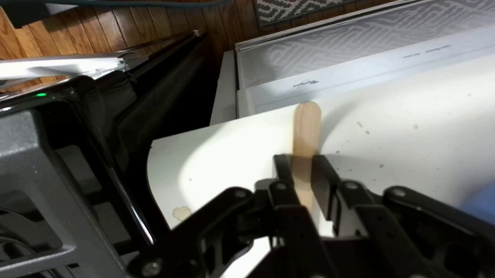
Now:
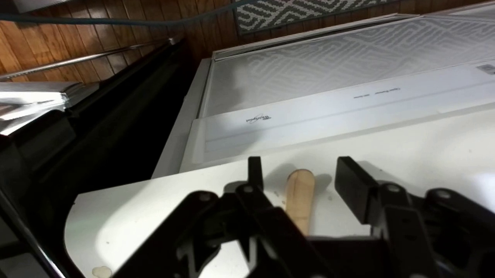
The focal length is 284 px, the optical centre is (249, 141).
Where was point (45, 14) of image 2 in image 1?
[72, 17]
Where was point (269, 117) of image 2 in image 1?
[316, 81]
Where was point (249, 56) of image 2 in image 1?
[274, 43]
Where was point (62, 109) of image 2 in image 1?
[123, 71]
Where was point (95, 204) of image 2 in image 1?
[174, 145]
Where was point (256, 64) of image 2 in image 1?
[283, 48]
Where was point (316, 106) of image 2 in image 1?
[365, 68]
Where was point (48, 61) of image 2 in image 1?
hidden
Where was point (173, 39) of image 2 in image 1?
[198, 31]
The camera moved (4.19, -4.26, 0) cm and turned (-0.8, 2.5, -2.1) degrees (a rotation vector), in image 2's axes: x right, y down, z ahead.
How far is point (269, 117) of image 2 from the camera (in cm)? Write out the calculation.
Same point in image 1: (316, 81)
Lens distortion: small
Corrected for the turn = (316, 81) rotated by (0.8, -2.5, 2.1) degrees = (305, 80)
Shift in y = 80 - 117 = -37 px
Pixels from centre = 80 - 141 = -61 px
Depth = (focal length * move down - pixels from centre * move ahead) / shift = (284 * (-4.26) - (-61) * 0) / (-37) = (-1209.84 - 0) / (-37) = -1209.84 / (-37) = 32.7 cm
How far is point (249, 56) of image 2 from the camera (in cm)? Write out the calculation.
Same point in image 1: (274, 43)
Lens distortion: small
Corrected for the turn = (274, 43) rotated by (0.8, -2.5, 2.1) degrees = (265, 40)
Shift in x = 265 - 249 = 16 px
Pixels from centre = 265 - 249 = 16 px
Depth = (focal length * move right - pixels from centre * move ahead) / shift = (284 * 4.19 - 16 * 0) / 16 = (1189.96 - 0) / 16 = 1189.96 / 16 = 74.4 cm
